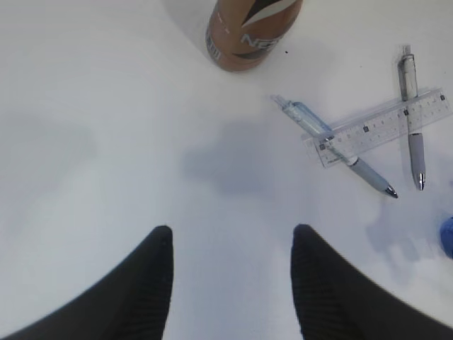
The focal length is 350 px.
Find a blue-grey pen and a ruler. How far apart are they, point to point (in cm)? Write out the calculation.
Blue-grey pen: at (296, 111), depth ~ 31.7 cm
Ruler: at (373, 130), depth ~ 33.2 cm
Gap across the image ~ 7.8 cm
Depth gap = 33.2 - 31.7 = 1.5 cm
Straight-line distance = sqrt(gap across the image**2 + depth gap**2) = sqrt(7.8**2 + 1.5**2) = 7.9 cm
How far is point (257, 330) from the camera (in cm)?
28.8
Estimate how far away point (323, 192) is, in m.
0.322
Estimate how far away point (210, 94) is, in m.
0.309
